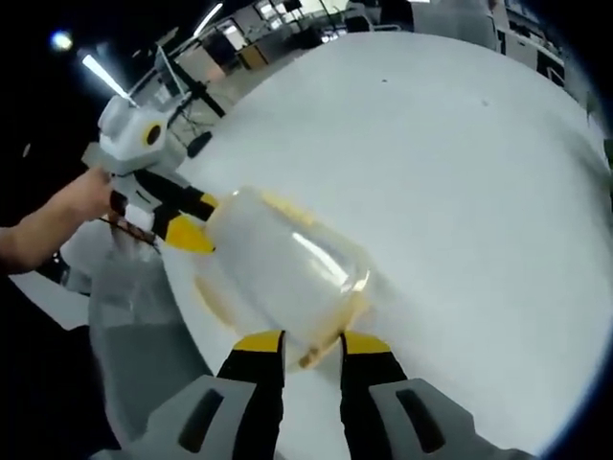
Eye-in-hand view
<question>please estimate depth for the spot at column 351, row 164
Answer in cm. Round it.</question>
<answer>26</answer>
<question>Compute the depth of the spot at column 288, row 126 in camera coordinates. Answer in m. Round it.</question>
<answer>0.36</answer>
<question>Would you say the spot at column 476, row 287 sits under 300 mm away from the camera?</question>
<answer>Yes.</answer>
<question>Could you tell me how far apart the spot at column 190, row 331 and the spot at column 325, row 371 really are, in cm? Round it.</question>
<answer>23</answer>
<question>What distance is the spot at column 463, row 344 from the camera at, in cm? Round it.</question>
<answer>13</answer>
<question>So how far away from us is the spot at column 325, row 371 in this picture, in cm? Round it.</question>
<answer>17</answer>
